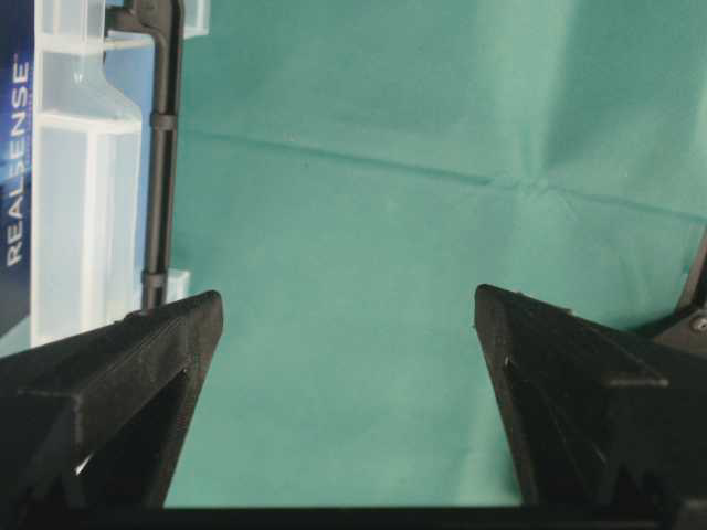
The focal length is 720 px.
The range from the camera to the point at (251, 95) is 35.1cm.
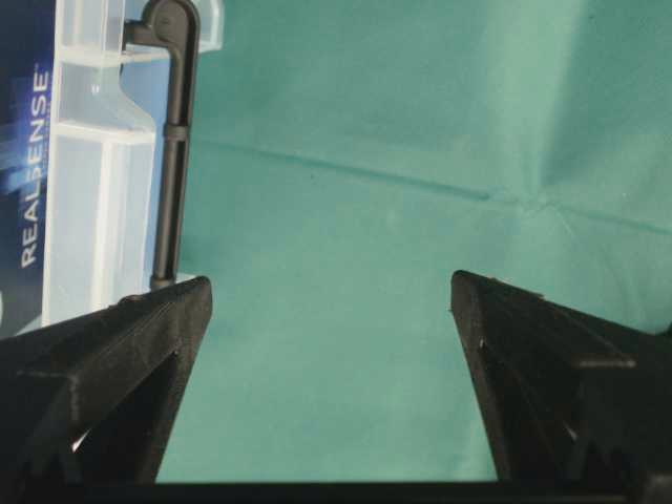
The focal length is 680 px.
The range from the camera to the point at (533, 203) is 35.3cm.
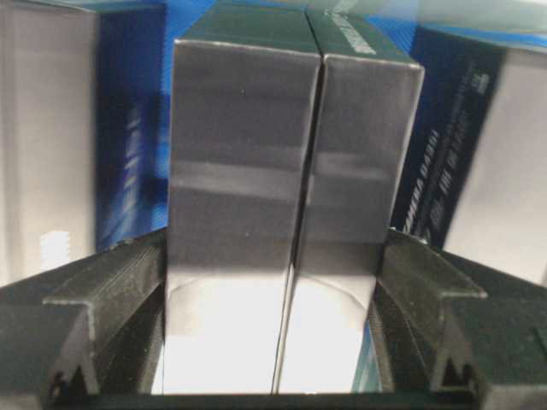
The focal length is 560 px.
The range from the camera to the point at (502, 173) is 14.2cm.
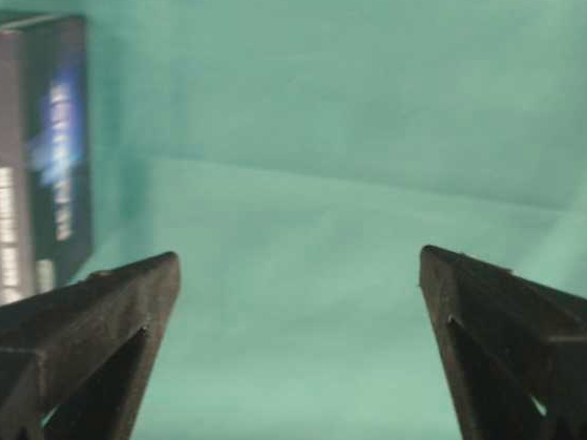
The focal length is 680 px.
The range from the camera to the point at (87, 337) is 11.0cm.
